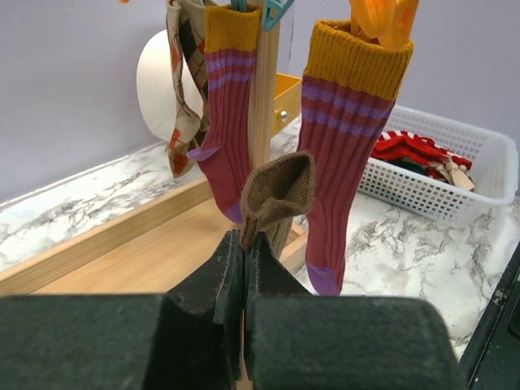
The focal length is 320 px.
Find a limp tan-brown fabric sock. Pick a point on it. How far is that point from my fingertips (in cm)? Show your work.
Where the fingertips would meet: at (248, 239), depth ~ 14.9 cm
Limp tan-brown fabric sock: at (280, 191), depth ~ 14.8 cm
Forward = object depth - fingertip depth = 14.8 - 14.9 = -0.1 cm
Right of the fingertips ~ 1.5 cm
Down from the fingertips ~ -2.2 cm
Straight-line distance = sqrt(forward**2 + right**2 + down**2) = sqrt((-0.1)**2 + 1.5**2 + (-2.2)**2) = 2.7 cm
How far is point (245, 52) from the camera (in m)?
0.34
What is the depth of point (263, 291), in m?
0.08
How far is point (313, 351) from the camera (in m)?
0.03
